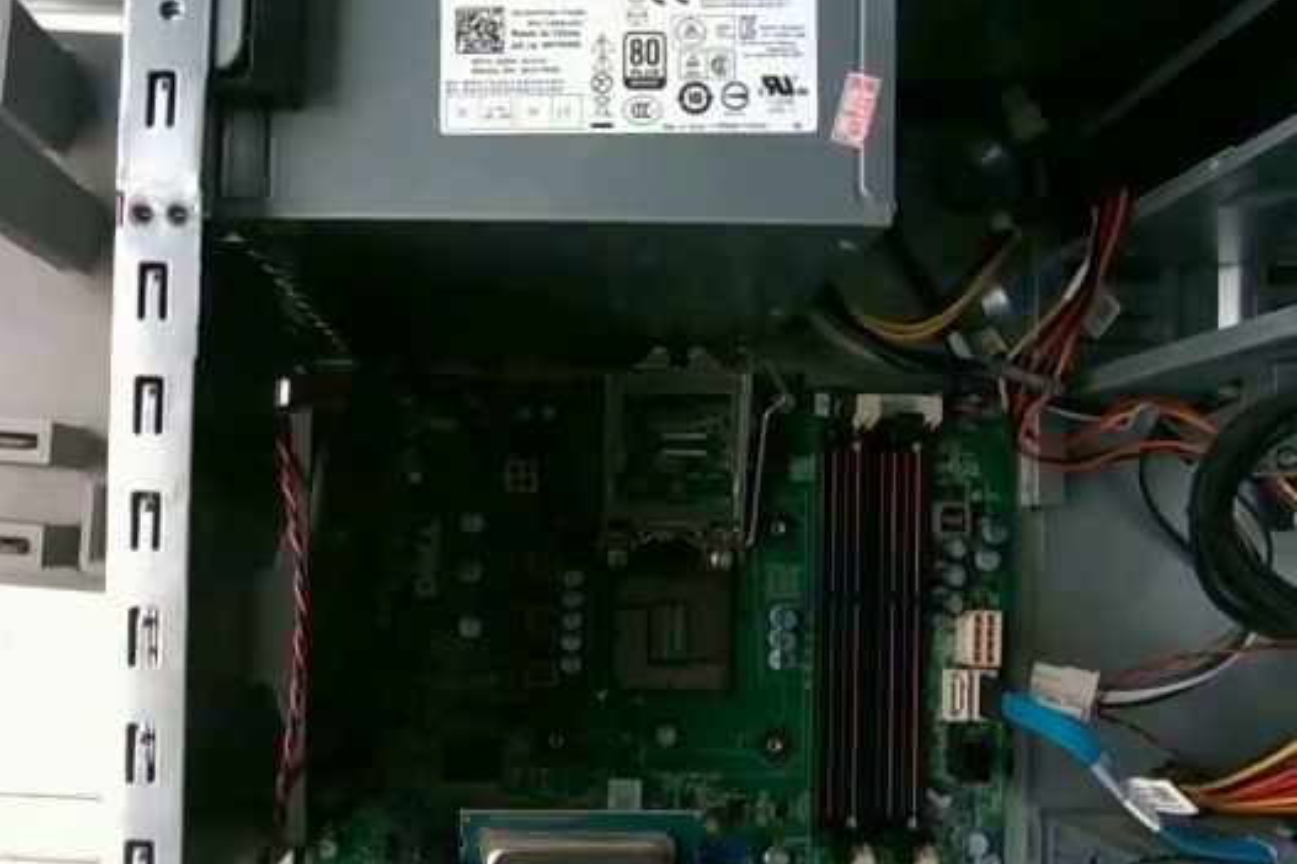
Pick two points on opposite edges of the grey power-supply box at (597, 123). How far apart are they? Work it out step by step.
Actual size ≈ 13.6 cm
Opposite edges: (230, 123), (892, 123)
Size in pixels = 892 - 230 = 662 px
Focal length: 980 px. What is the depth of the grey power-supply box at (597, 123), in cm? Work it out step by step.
Depth = focal length × actual size / size in pixels = 980 × 13.6 / 662 = 20.1 cm
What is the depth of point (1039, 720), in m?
0.293
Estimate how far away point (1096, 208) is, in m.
0.302
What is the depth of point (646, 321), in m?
0.285
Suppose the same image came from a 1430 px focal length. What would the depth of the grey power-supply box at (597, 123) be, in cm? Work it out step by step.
Depth = focal length × actual size / size in pixels = 1430 × 13.6 / 662 = 29.4 cm
